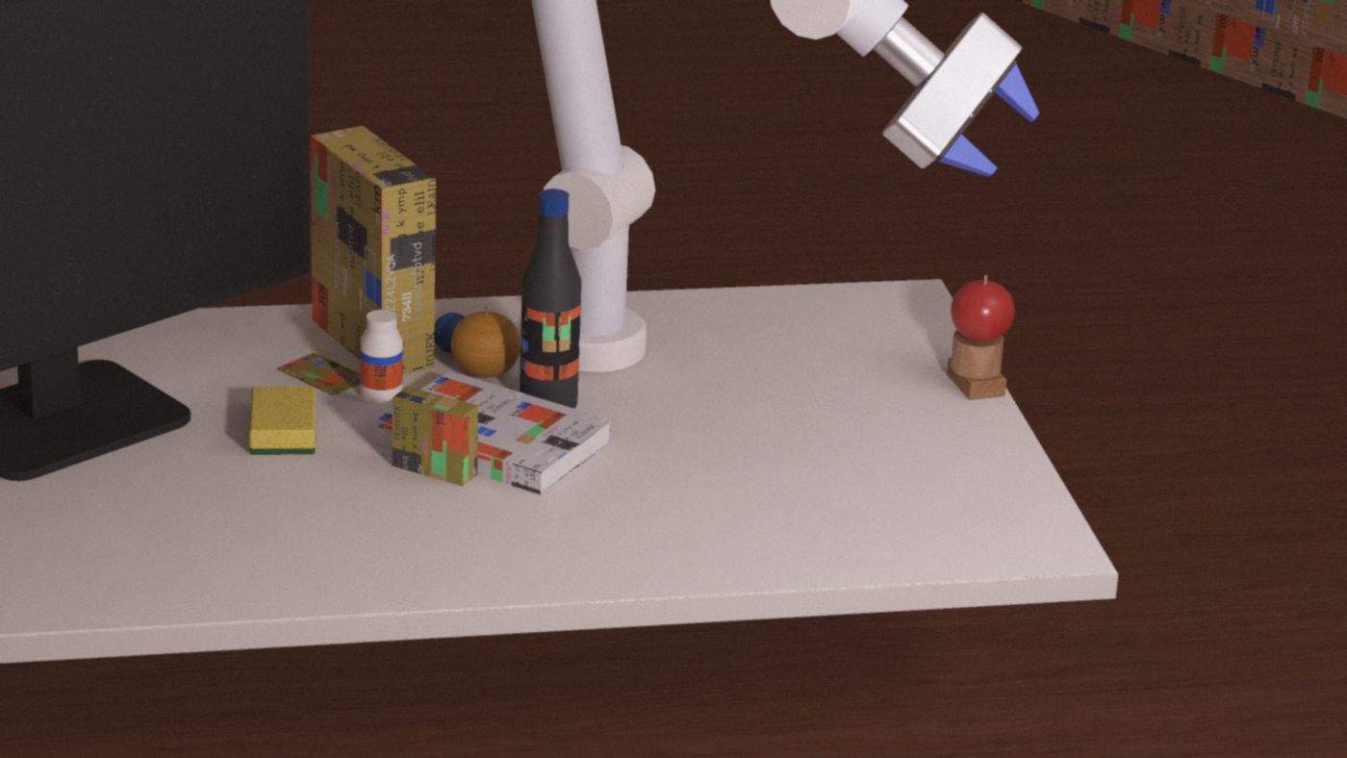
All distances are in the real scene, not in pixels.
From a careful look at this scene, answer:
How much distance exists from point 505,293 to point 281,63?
195.1 centimetres

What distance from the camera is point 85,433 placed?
3.206 metres

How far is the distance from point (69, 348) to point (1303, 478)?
85.43 inches

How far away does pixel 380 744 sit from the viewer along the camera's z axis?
158.45 inches

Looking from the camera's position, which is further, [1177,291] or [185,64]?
[1177,291]

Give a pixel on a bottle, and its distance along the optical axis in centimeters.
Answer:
[551,308], 325.0 centimeters

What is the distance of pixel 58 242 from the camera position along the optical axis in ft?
10.358

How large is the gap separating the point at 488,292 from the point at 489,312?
184.9cm

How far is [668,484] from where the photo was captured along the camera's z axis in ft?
10.445

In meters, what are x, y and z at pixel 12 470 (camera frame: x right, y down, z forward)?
(-0.636, 0.088, 3.131)

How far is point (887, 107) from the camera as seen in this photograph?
19.684 ft

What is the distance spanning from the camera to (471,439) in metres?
3.153

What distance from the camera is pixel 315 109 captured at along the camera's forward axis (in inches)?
231.25

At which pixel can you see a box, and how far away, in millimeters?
[372,241], 3308 millimeters

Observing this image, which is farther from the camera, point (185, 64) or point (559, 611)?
point (185, 64)

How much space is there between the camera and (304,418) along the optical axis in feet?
10.552

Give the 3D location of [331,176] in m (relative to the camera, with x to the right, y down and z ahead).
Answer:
(-0.353, -0.209, 3.359)

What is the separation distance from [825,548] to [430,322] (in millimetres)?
532

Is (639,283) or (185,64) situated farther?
(639,283)
